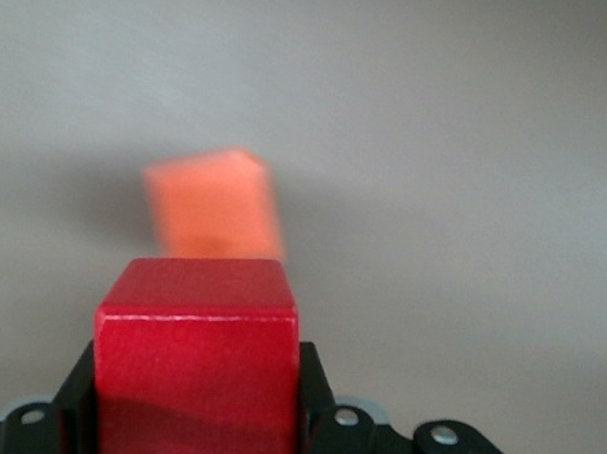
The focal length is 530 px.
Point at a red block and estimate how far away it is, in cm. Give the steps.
Location: (195, 343)
Edge pixels: (96, 374), (297, 374)
Size in the image = 297 - 96 = 201 px
True size ≈ 4.9 cm
Depth = focal length · true size / size in the image = 530 · 4.9 / 201 = 12.9 cm
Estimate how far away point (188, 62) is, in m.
0.29
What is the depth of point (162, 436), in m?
0.13
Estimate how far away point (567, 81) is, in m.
0.31
